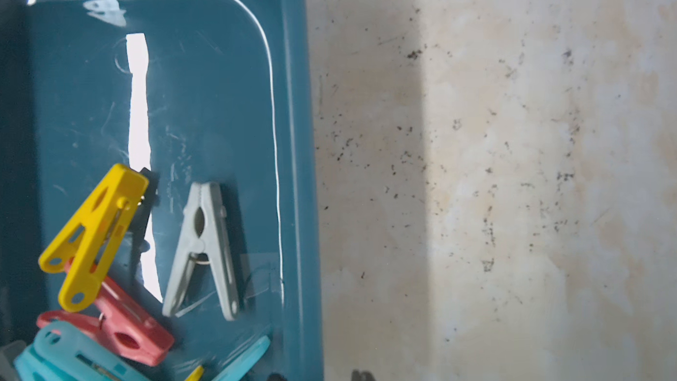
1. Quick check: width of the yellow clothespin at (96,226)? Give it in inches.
About 0.9 in across.
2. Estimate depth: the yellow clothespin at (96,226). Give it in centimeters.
Depth: 13.0 cm.
